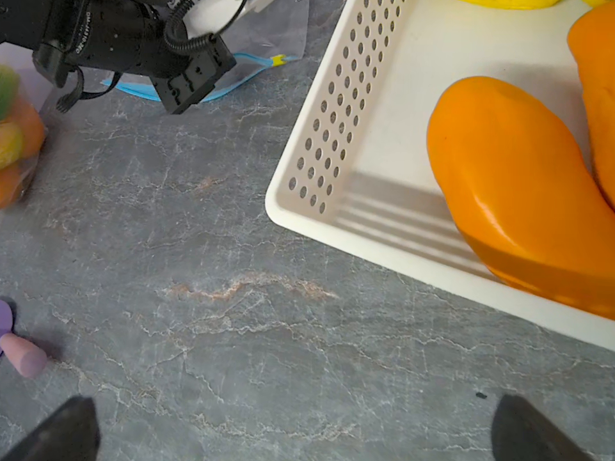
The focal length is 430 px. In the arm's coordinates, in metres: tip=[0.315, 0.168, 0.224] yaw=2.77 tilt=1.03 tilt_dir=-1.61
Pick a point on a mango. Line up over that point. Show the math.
Mango: at (538, 199)
Where the gripper would land: (455, 427)
Offset right in the image: about 0.068 m
Offset up in the image: about 0.097 m
Image right, in the arm's axes = (cos(yaw), sin(yaw)) = (cos(2.77), sin(2.77)) = (-0.932, 0.363)
Image up, in the arm's axes = (-sin(yaw), cos(yaw)) = (-0.363, -0.932)
Move = offset right * image right + offset up * image up = 0.068 * (-0.932, 0.363) + 0.097 * (-0.363, -0.932) = (-0.099, -0.066) m
Target = tip + move = (0.315, 0.168) + (-0.099, -0.066) = (0.216, 0.102) m
Distance to move = sqrt((-0.099)^2 + (-0.066)^2) = 0.119 m
Lined up before the move (within 0.02 m)? 0.119 >= 0.02, so no
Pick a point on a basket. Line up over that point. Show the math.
Basket: at (336, 106)
Where the gripper would land: (455, 427)
Offset right in the image: about -0.045 m
Offset up in the image: about 0.201 m
Image right, in the arm's axes = (cos(yaw), sin(yaw)) = (cos(2.77), sin(2.77)) = (-0.932, 0.363)
Image up, in the arm's axes = (-sin(yaw), cos(yaw)) = (-0.363, -0.932)
Move = offset right * image right + offset up * image up = -0.045 * (-0.932, 0.363) + 0.201 * (-0.363, -0.932) = (-0.031, -0.204) m
Target = tip + move = (0.315, 0.168) + (-0.031, -0.204) = (0.284, -0.036) m
Distance to move = sqrt((-0.031)^2 + (-0.204)^2) = 0.206 m
Lined up before the move (within 0.02 m)? 0.206 >= 0.02, so no
